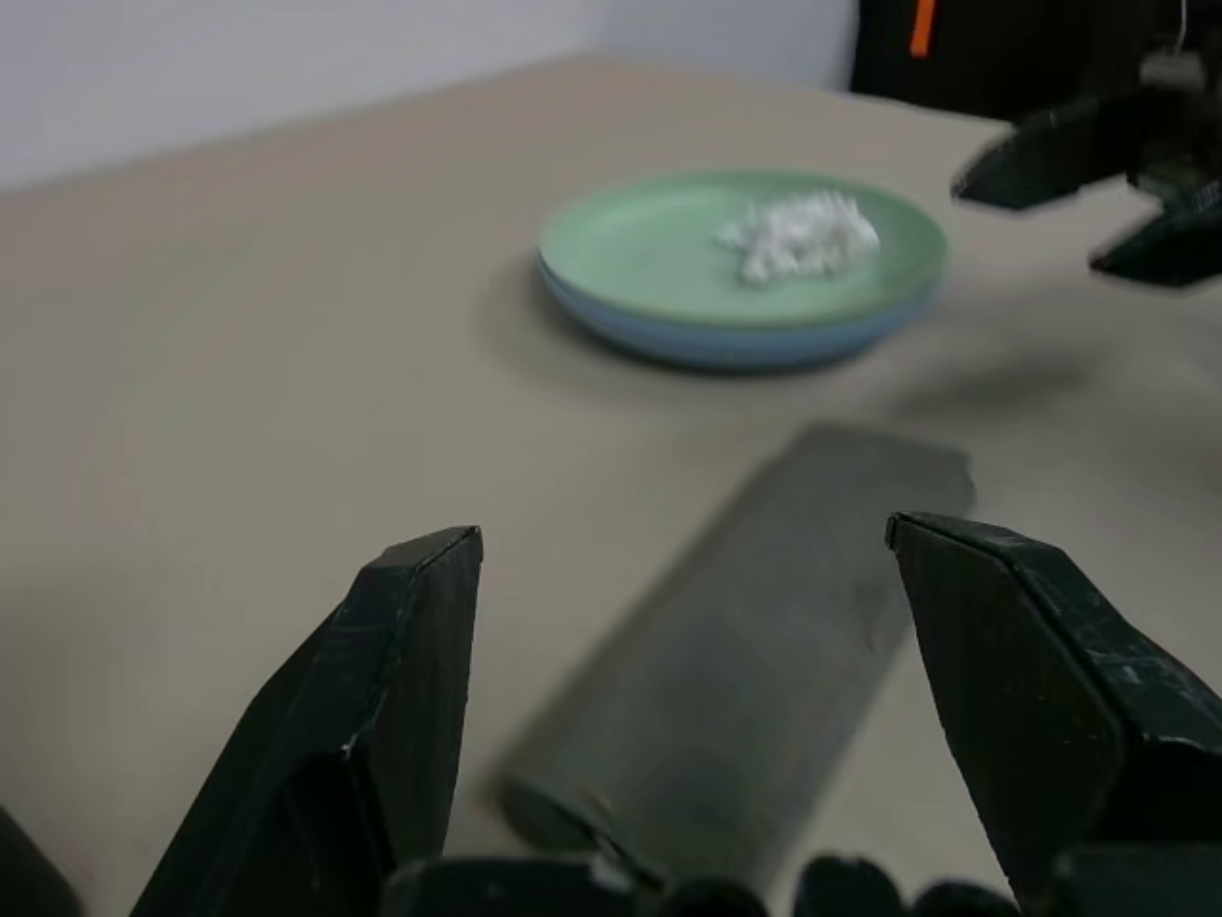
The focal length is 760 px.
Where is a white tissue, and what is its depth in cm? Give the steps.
Pixel: (808, 234)
Endpoints: (727, 248), (873, 227)
Apparent span = √((873 − 727)² + (248 − 227)²) = 148 px
Real span ≈ 7.2 cm
Depth = focal length × real span ÷ apparent span = 760 × 7.2 ÷ 148 = 37.0 cm
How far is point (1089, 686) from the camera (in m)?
0.064
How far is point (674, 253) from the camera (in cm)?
38.1
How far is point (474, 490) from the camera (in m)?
0.247
